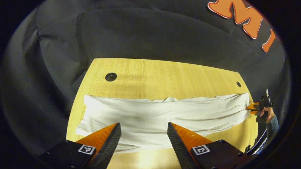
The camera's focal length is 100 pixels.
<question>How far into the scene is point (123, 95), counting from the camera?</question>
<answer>~0.379 m</answer>
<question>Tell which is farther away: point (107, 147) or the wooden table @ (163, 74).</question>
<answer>the wooden table @ (163, 74)</answer>
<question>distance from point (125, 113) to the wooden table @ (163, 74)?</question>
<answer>~0.286 m</answer>
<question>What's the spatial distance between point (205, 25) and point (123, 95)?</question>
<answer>~0.468 m</answer>
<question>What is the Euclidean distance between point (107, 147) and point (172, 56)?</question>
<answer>~0.518 m</answer>
